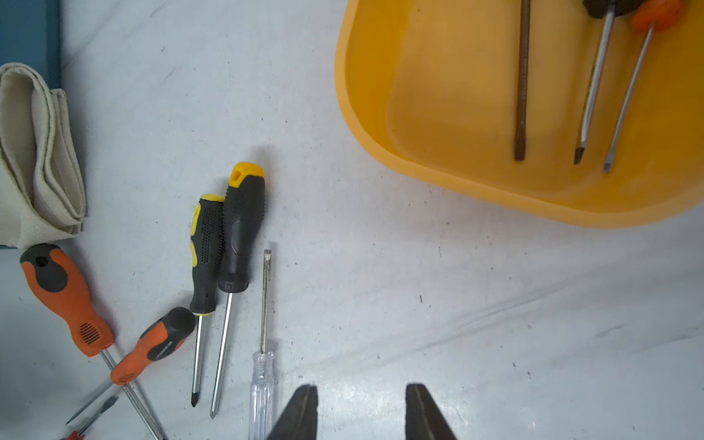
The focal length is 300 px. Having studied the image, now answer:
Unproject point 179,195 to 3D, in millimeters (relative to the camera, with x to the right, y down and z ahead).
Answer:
(-141, -18, 249)

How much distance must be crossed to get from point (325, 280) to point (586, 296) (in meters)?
0.163

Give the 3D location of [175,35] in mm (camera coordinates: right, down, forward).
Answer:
(-146, -143, 256)

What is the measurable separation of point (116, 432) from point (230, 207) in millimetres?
225

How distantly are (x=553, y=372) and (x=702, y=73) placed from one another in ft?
0.507

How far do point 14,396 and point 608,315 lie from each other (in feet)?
1.666

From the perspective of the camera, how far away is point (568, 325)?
170mm

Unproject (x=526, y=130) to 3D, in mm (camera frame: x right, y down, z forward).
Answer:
(105, -50, 177)

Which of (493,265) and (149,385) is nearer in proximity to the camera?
(493,265)

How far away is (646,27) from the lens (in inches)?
6.15

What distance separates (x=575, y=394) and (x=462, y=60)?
201mm

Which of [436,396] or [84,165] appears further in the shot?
[84,165]

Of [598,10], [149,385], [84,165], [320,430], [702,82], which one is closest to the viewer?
[702,82]

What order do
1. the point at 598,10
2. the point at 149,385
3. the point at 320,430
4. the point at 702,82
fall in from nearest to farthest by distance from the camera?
the point at 702,82
the point at 598,10
the point at 320,430
the point at 149,385

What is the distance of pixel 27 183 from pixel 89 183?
38 mm

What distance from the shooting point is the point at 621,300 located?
0.163 m

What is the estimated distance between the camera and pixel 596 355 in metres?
0.165

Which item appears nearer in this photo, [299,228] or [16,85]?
[299,228]

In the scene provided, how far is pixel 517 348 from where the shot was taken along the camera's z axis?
0.176m

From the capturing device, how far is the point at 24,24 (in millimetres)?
302

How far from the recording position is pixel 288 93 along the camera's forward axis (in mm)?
225

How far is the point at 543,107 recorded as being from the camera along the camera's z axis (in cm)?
17.5

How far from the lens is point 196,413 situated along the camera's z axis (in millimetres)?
237
